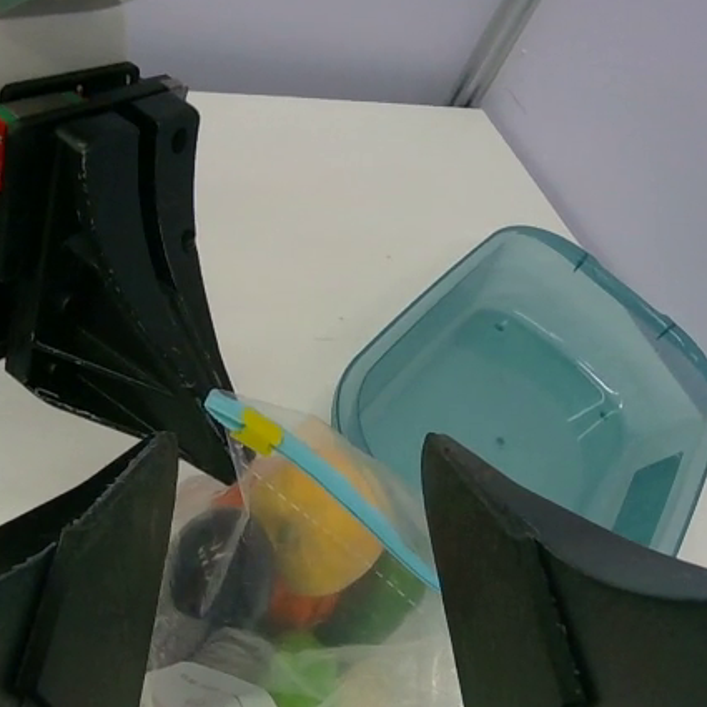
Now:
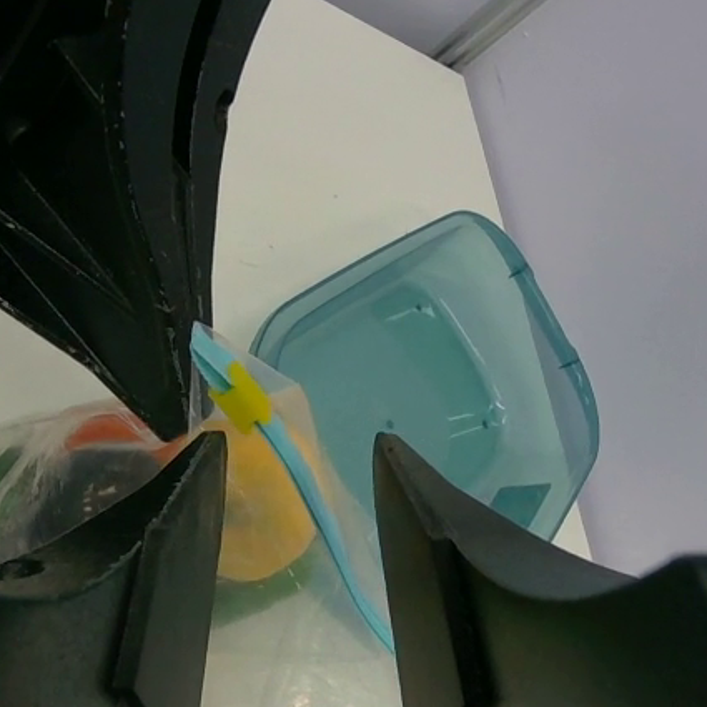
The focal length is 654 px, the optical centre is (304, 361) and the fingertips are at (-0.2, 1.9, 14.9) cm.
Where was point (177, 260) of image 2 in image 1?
[186, 350]
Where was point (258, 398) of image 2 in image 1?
[269, 427]
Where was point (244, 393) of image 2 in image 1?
[255, 427]
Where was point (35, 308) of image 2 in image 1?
[114, 414]
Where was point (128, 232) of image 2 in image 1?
[145, 341]
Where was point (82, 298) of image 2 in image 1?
[142, 398]
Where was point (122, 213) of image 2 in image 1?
[136, 331]
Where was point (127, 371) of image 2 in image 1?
[187, 441]
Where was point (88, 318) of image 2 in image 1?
[151, 411]
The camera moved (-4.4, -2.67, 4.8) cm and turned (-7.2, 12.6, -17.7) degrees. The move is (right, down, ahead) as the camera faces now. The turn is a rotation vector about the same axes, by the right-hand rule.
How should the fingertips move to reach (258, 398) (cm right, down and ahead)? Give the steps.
Same point in image 1: (269, 427)
Lens distortion: small
Corrected for the turn = (269, 427) rotated by (7.2, -12.6, 17.7) degrees = (117, 310)
Disparity in x = 117 - 258 = -141 px
Pixels from centre = 117 - 304 = -187 px
Depth = (focal length * move right - pixels from centre * move ahead) / disparity = (654 * (-4.4) - (-187) * 4.8) / (-141) = (-2877.6 - (-897.6)) / (-141) = -1980 / (-141) = 14.0 cm
Right of the camera = (x - centre x) * depth / focal length = (258 - 304) * 14.0 / 654 = -1.0 cm
Down from the camera = (y - centre y) * depth / focal length = (398 - 361) * 14.0 / 654 = 0.8 cm
Offset = (right, down, depth) - fingertips = (-1.0, 0.8, 14.0) - (-0.2, 1.9, 14.9) = (-0.8, -1.1, -0.9) cm
Between the fingers? maybe
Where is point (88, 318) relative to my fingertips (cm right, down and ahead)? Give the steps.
Same point in image 1: (151, 411)
Lens distortion: small
Corrected for the turn = (151, 411) rotated by (7.2, -12.6, 17.7) degrees = (-6, 254)
Disparity in x = -6 - 88 = -94 px
Pixels from centre = -6 - 304 = -310 px
Depth = (focal length * move right - pixels from centre * move ahead) / disparity = (654 * (-4.4) - (-310) * 4.8) / (-94) = (-2877.6 - (-1488)) / (-94) = -1389.6 / (-94) = 14.8 cm
Right of the camera = (x - centre x) * depth / focal length = (88 - 304) * 14.8 / 654 = -4.9 cm
Down from the camera = (y - centre y) * depth / focal length = (318 - 361) * 14.8 / 654 = -1.0 cm
Offset = (right, down, depth) - fingertips = (-4.9, -1.0, 14.8) - (-0.2, 1.9, 14.9) = (-4.7, -2.9, -0.1) cm
Between the fingers? no
